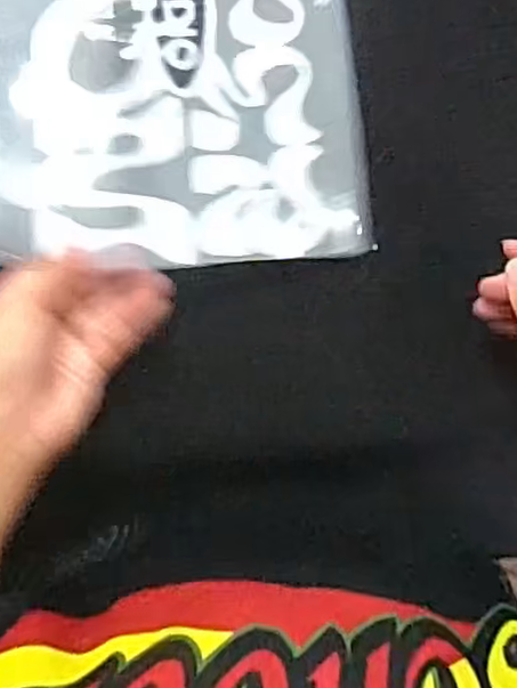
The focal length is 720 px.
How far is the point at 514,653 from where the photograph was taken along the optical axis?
0.316 m

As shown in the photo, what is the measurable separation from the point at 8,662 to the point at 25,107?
305 mm

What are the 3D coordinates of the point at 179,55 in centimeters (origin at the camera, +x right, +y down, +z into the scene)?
(-5.1, -18.8, 43.8)

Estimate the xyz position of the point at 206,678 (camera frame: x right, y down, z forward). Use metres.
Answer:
(-0.020, 0.112, 0.280)

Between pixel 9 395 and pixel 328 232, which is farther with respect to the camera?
pixel 328 232

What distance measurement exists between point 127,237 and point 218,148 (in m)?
0.081

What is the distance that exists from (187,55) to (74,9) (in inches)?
3.27

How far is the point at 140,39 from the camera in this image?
1.429ft

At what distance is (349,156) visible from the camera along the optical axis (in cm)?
45.1

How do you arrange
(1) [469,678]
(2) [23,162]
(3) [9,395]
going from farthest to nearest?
(2) [23,162] → (3) [9,395] → (1) [469,678]

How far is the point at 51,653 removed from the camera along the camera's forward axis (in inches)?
11.73

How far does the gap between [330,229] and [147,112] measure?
0.137 metres

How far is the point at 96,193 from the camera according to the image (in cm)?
42.8

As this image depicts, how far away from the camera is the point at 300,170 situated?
44.6 centimetres

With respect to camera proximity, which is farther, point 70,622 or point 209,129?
point 209,129

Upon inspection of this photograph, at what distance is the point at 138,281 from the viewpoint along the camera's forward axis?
438 mm

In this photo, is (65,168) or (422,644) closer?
(422,644)

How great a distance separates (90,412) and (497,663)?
0.223m

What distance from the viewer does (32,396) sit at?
1.238ft

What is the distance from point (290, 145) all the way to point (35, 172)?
0.161 metres

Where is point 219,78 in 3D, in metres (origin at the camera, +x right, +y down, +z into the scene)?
(-0.025, -0.173, 0.442)

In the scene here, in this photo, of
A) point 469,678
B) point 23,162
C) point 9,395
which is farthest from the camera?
point 23,162

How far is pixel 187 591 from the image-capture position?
33.1 cm
